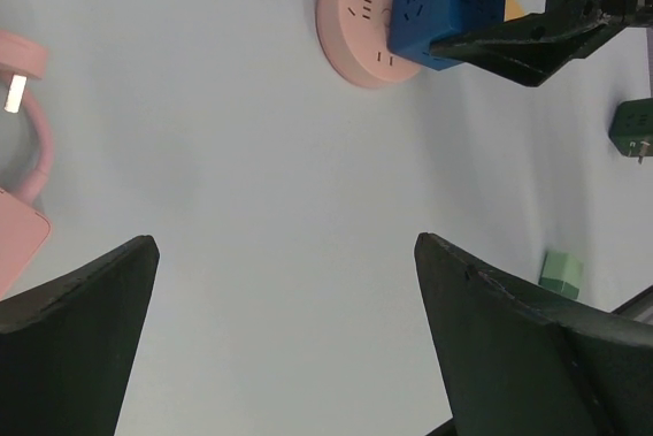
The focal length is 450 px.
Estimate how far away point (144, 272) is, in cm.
13.8
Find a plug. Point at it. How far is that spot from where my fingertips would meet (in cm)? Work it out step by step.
Where the fingertips would meet: at (283, 245), depth ≈ 14.9 cm
Plug: at (631, 131), depth ≈ 57.3 cm
Forward = object depth - fingertip depth = 57.3 - 14.9 = 42.4 cm
Right of the fingertips ≈ 44.4 cm
Down from the fingertips ≈ -9.6 cm
Total distance = √(forward² + right² + down²) = √(42.4² + 44.4² + (-9.6)²) = 62.1 cm
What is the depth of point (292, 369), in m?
0.34
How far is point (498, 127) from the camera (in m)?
0.47
